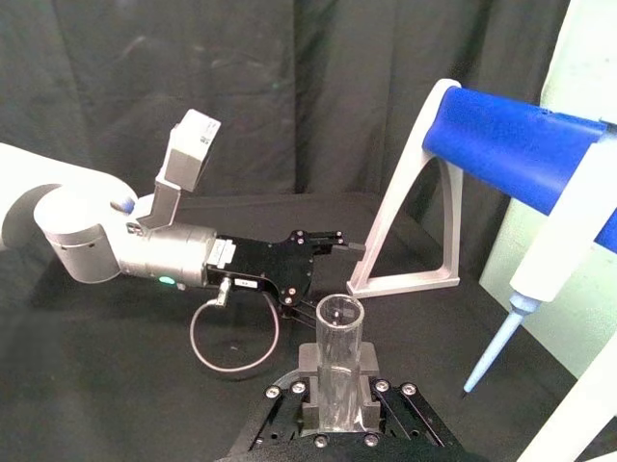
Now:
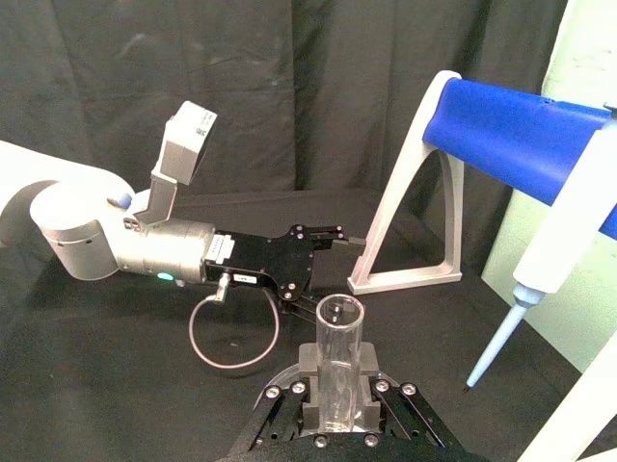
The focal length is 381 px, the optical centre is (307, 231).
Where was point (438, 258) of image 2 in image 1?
[436, 263]
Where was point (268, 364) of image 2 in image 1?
[268, 368]
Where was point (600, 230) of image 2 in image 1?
[595, 240]
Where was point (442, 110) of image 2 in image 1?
[441, 117]
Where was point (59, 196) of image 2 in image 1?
[63, 200]
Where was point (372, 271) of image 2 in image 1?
[371, 276]
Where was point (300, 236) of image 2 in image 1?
[300, 241]
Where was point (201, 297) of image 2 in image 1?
[202, 301]
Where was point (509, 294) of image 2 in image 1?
[507, 299]
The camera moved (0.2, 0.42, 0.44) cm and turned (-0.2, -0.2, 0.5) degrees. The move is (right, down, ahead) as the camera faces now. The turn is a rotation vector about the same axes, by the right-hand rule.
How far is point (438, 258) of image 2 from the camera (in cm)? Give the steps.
Match in image 1: (436, 263)
Lens distortion: small
Without the rotation = (436, 263) rotated by (0.2, 0.2, -0.5) degrees = (438, 261)
Shift in y = 261 - 258 = 3 px, too small to triangulate
Depth ≈ 59.4 cm
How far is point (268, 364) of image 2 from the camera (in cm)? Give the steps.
Match in image 1: (268, 368)
Lens distortion: small
Without the rotation = (268, 368) rotated by (0.2, 0.2, -0.5) degrees = (271, 367)
Shift in x = 271 - 268 = 3 px, too small to triangulate
Depth ≈ 39.2 cm
